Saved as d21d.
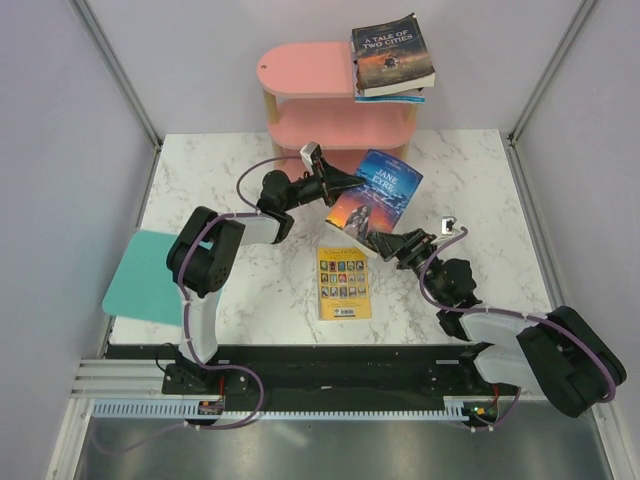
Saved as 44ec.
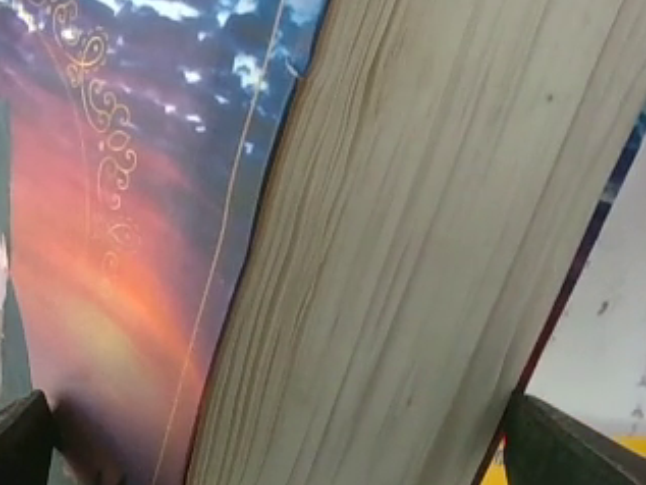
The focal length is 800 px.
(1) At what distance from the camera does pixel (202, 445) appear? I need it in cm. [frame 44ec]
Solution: It's 11.4 cm away.
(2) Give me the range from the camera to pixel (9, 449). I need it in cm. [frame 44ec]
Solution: Depth: 12.2 cm.
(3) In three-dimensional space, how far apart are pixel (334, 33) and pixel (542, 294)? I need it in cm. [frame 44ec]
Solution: They're about 5.4 cm apart.
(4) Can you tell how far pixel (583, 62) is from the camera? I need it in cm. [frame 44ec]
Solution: Approximately 11.5 cm.
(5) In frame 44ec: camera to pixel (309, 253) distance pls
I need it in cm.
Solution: It's roughly 11.0 cm from the lens.
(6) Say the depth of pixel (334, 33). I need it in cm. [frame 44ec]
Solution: Roughly 10.2 cm.
